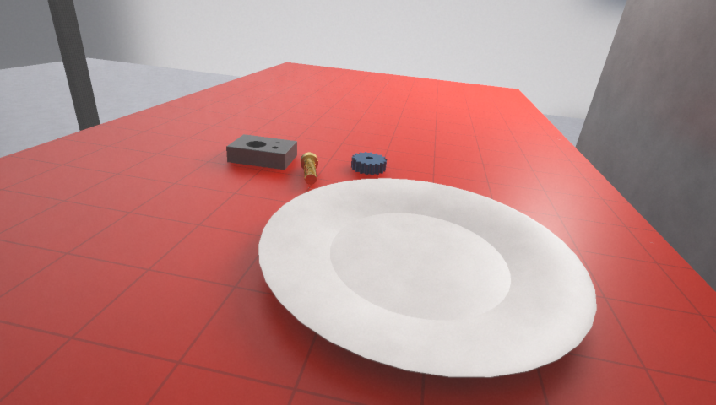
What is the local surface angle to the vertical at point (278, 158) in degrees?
1 deg
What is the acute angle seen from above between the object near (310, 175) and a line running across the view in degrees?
82 deg
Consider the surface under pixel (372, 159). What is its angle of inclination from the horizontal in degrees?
3 deg
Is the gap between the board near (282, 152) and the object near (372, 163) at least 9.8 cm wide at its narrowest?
no
